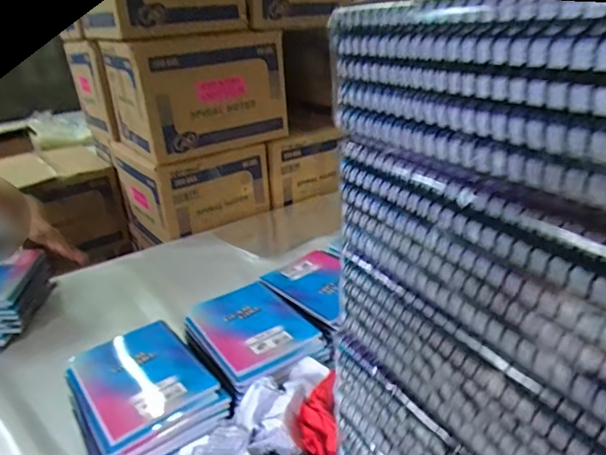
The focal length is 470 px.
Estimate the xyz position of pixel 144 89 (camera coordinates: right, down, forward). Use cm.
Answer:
(-39.6, -34.5, 116.8)

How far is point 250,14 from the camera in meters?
1.23

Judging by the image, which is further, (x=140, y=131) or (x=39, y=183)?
(x=39, y=183)

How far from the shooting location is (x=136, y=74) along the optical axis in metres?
1.15

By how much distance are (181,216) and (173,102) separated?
0.30 m

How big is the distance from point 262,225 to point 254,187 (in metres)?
0.12

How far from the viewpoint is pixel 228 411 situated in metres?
0.63

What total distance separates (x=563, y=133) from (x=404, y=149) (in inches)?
2.62

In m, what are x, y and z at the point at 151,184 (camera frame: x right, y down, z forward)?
(-0.397, -0.112, 1.225)

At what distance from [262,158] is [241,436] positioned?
0.91 meters

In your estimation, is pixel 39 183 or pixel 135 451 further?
pixel 39 183

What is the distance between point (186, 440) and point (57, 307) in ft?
1.82

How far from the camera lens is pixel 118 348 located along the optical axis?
672mm

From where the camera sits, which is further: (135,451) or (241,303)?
(241,303)

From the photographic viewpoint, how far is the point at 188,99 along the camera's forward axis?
119.5cm

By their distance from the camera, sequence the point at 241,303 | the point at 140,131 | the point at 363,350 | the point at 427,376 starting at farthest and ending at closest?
the point at 140,131 > the point at 241,303 > the point at 363,350 > the point at 427,376

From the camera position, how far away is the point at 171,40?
44.44 inches

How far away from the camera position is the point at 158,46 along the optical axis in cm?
113.9

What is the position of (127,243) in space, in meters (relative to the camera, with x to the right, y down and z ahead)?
(-0.587, 0.055, 1.563)

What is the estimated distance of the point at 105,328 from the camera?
102.0 cm

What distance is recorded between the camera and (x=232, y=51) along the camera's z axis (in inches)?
48.24

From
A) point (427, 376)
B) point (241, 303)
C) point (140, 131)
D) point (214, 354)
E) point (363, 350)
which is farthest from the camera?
point (140, 131)

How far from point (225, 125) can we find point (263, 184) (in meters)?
0.21
